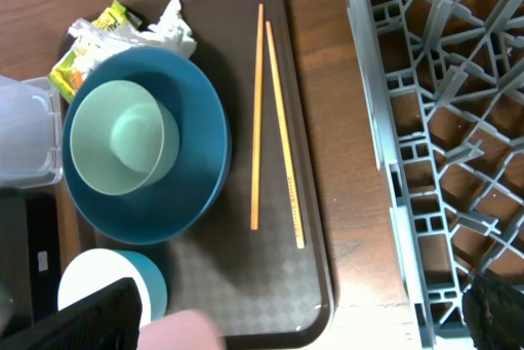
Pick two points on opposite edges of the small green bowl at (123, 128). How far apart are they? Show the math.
Real size ≈ 11.8 cm
Edge pixels: (82, 101), (159, 179)
Apparent size = √((159 - 82)² + (179 - 101)²) = 110 px
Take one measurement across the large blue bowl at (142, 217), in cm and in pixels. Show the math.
Real size ≈ 19.9 cm
Edge pixels: (146, 47), (146, 243)
Apparent size = 243 - 47 = 196 px
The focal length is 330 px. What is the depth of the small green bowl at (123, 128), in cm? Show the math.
Depth = focal length · real size / apparent size = 330 · 11.8 / 110 = 35.4 cm
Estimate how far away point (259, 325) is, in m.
0.352
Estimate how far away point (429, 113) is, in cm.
30.0
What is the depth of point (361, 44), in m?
0.233
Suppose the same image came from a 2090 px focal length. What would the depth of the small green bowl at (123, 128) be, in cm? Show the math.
Depth = focal length · real size / apparent size = 2090 · 11.8 / 110 = 224.2 cm
